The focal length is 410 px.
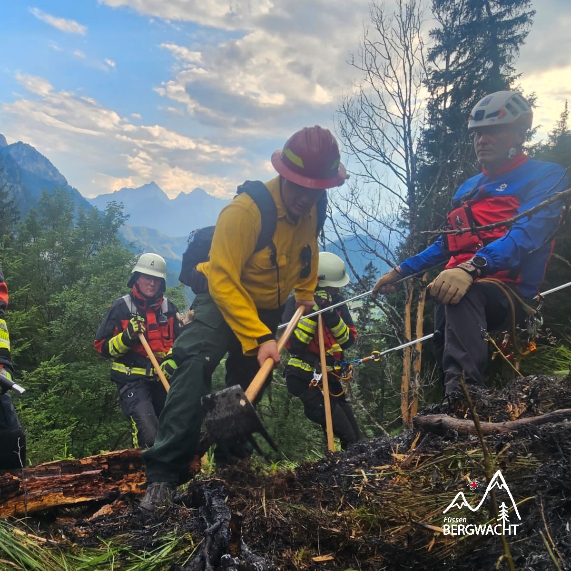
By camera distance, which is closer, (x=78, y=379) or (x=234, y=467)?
(x=234, y=467)

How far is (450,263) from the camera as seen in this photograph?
10.8 ft

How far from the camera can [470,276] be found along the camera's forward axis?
2607mm

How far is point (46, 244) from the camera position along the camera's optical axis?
68.9 feet

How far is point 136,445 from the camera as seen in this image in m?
4.62

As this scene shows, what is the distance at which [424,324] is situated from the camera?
12133 mm

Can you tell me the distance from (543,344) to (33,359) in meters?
17.1

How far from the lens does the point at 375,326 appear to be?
57.0 feet

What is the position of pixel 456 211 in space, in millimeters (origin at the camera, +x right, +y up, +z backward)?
(1324, 573, -3160)

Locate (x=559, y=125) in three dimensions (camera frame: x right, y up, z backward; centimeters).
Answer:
(959, 559, -1430)

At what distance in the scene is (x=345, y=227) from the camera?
10.4m

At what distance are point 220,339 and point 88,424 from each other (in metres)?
12.5

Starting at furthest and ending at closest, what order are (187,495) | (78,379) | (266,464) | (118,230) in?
1. (118,230)
2. (78,379)
3. (266,464)
4. (187,495)

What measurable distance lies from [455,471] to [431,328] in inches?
440

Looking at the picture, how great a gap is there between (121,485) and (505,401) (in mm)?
2822

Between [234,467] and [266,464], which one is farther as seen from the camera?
[266,464]

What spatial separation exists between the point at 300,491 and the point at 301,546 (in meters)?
0.39

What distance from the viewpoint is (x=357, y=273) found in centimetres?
1000

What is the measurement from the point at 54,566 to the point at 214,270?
5.25ft

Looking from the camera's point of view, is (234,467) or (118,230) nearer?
(234,467)

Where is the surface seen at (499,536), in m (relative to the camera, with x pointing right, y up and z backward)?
(0.61, -0.72, -1.16)

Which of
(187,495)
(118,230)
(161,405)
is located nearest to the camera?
(187,495)

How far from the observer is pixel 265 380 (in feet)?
8.02
